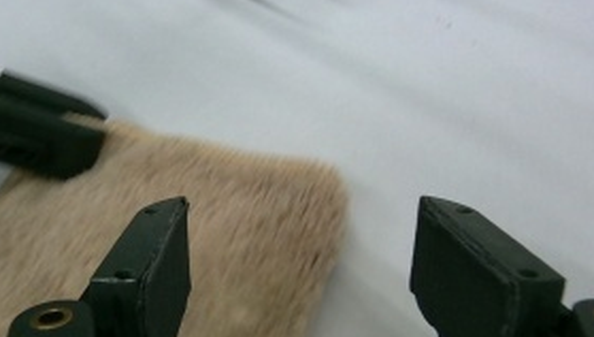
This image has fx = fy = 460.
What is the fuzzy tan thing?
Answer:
A piece of thick cloth, likely a towel.
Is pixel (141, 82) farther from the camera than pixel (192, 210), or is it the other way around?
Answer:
Pixel (141, 82).
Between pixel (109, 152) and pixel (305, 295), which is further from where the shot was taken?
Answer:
Pixel (109, 152).
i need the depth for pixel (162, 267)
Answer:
7.6 cm.
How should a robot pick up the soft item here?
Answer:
Pinch it gently by an edge or corner.
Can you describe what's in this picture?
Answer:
A fuzzy tan cloth lies on a white surface, with black gripper fingers in the foreground and another black gripper-like part at the left touching the cloth.
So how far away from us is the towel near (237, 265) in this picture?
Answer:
14.4 cm.
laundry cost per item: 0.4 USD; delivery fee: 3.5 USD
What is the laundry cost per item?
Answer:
0.4 USD
